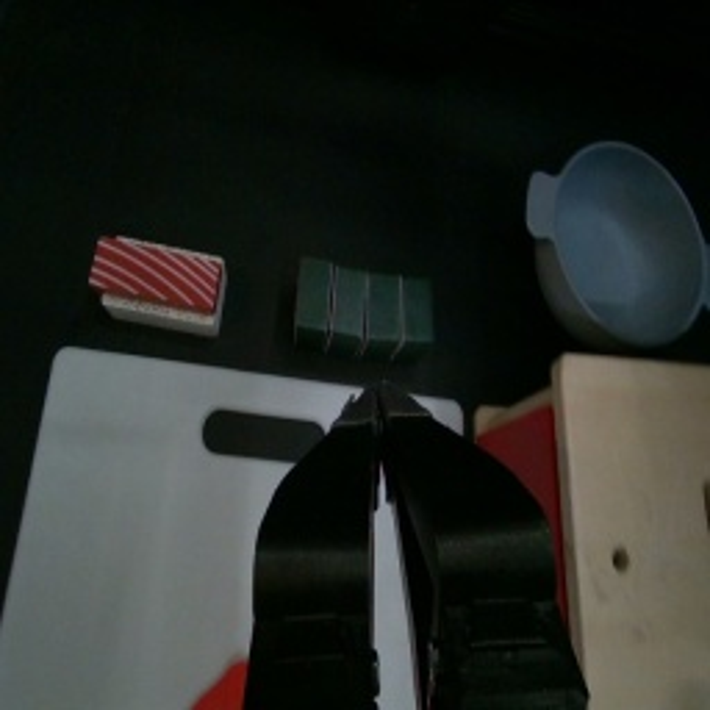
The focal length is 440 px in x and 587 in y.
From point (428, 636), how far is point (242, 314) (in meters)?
0.238

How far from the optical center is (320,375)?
307 millimetres

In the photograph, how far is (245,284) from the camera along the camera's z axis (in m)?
0.310

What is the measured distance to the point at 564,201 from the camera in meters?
0.322

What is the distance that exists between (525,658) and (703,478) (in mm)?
200

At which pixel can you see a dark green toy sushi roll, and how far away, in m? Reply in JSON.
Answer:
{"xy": [367, 303], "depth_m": 0.280}

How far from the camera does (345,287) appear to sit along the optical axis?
28.1 cm

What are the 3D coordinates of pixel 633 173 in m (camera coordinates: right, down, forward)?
(0.211, -0.102, 0.322)

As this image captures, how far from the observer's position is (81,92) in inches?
12.60

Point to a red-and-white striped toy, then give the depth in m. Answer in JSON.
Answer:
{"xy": [165, 275], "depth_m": 0.265}

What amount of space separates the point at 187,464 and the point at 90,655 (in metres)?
0.096

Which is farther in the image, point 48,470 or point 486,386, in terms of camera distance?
point 486,386

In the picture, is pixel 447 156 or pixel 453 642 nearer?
pixel 453 642

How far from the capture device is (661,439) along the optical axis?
0.677 ft

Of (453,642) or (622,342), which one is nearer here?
(453,642)

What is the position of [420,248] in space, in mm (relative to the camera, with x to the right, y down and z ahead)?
(53, -62, 339)

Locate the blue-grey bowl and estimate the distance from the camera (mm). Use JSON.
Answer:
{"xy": [625, 237], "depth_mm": 340}

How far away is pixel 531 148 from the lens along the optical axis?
37.4 cm

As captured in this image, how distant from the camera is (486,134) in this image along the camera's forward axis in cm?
36.9

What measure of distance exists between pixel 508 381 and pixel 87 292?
0.304 m
